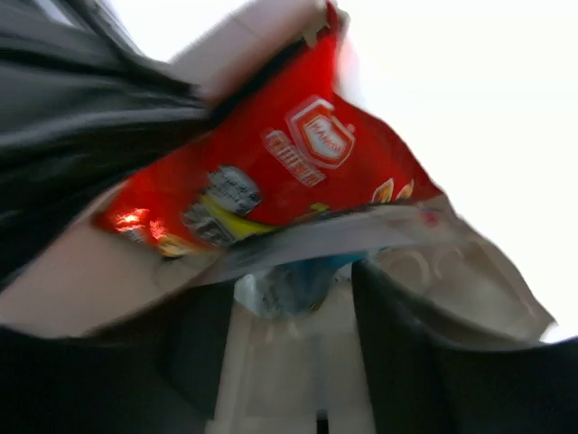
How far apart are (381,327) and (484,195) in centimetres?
25.5

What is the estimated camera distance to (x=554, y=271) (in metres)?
0.33

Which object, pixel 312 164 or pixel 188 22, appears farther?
pixel 188 22

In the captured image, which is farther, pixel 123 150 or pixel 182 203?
pixel 182 203

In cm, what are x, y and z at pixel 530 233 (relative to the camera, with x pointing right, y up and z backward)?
(21.2, -1.0, -31.9)

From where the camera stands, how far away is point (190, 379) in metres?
0.09

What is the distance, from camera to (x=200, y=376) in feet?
0.32

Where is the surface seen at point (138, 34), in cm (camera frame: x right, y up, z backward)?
(-12.3, 14.6, -27.3)

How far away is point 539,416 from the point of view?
41 millimetres

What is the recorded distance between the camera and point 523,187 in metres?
0.30

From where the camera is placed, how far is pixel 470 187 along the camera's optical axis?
0.31 m

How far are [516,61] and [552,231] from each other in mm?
154

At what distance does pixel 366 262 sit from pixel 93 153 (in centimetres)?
10.1

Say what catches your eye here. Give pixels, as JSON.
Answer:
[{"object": "small light-blue packet", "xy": [302, 282]}]

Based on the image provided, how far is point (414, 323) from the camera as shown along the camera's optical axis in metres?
0.08

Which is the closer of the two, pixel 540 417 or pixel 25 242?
pixel 540 417

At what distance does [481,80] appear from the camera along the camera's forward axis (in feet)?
0.88

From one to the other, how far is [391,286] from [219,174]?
0.07 m
